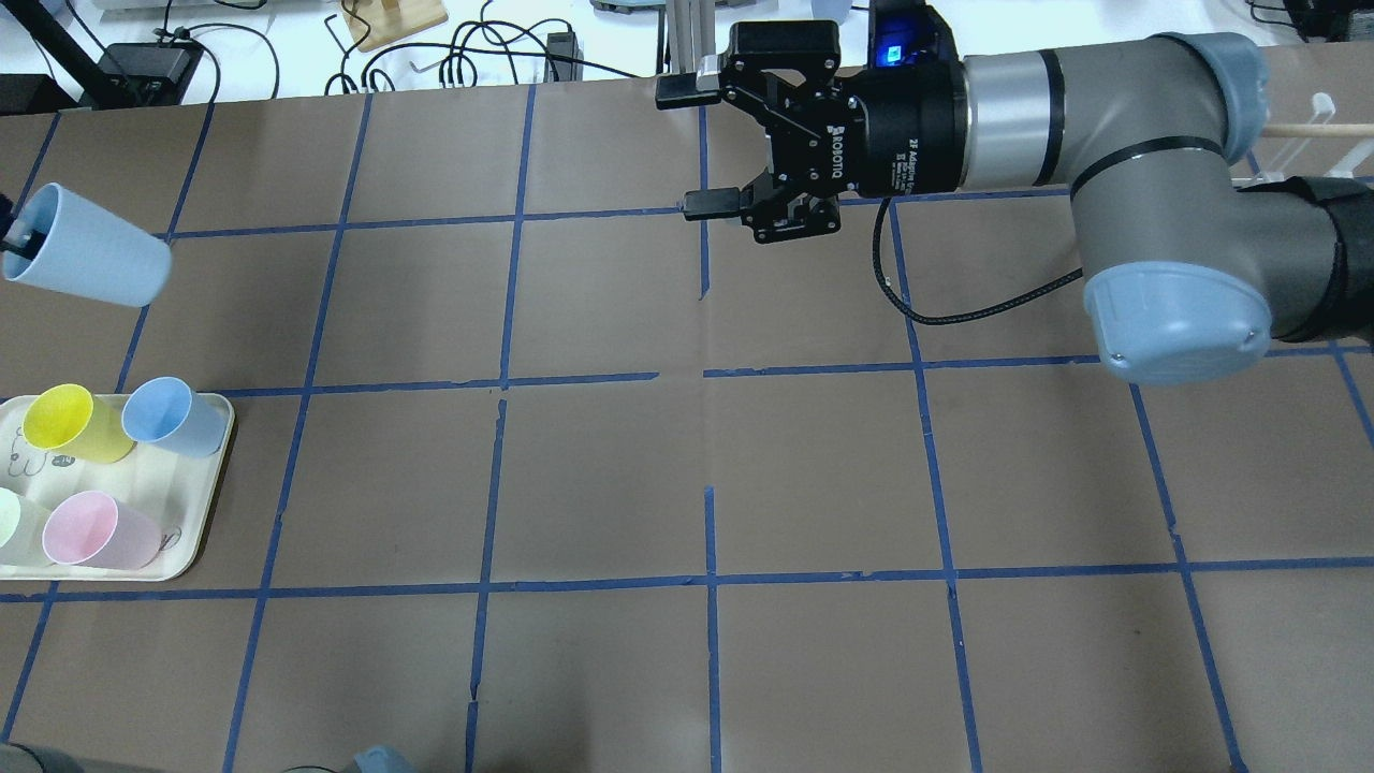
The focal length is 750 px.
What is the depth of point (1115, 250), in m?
0.383
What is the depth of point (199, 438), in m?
0.842
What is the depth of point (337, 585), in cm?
80.4
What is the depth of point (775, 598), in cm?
77.5
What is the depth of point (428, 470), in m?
0.855
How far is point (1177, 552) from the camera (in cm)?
77.3
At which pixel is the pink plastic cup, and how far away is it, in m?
(83, 527), 0.801 m
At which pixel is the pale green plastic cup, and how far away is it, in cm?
(26, 547), 77.5 cm
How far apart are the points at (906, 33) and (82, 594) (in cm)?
97.2
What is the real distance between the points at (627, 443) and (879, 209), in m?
0.446
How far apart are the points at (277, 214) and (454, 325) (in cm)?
32.4
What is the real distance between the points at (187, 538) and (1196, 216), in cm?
95.5
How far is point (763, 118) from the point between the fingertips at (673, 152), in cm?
7.0
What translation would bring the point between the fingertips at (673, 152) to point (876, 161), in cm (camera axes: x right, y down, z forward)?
11.6, 2.0, -4.8
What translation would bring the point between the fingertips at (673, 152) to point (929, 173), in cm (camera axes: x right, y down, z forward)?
14.7, 2.6, -4.5
